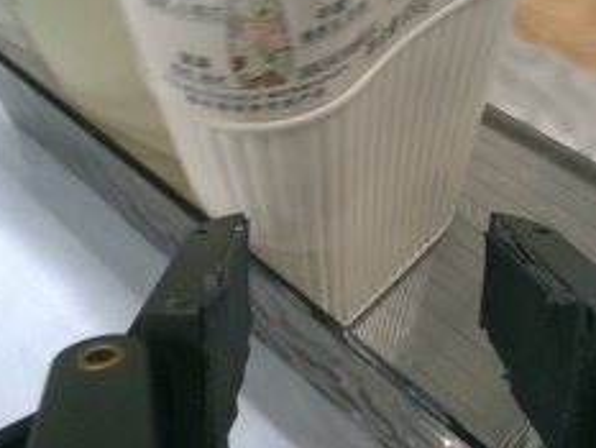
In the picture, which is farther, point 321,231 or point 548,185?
point 548,185

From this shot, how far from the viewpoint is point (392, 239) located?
17.3 cm

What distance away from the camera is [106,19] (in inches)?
5.21

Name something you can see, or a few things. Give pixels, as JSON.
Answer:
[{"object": "cream bottle", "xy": [341, 136]}]

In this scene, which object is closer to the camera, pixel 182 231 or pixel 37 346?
pixel 182 231

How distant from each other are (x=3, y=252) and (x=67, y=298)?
3.8 centimetres

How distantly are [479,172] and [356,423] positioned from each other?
0.12m

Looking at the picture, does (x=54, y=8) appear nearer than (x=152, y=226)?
Yes

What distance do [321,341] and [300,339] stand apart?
0.02 m

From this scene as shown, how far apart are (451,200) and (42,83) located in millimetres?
140

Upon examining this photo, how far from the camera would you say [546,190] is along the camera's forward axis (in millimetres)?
226

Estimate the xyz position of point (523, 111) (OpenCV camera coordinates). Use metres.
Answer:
(0.099, -0.050, 0.241)

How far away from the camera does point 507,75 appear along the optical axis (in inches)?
9.21

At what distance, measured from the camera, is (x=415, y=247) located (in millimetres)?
199

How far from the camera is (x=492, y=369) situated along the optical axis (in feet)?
0.62

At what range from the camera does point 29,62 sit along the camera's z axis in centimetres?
17.6

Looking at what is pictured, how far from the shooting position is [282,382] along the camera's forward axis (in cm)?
19.4

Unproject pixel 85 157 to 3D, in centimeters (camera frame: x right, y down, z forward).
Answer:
(-7.3, -2.3, 19.4)
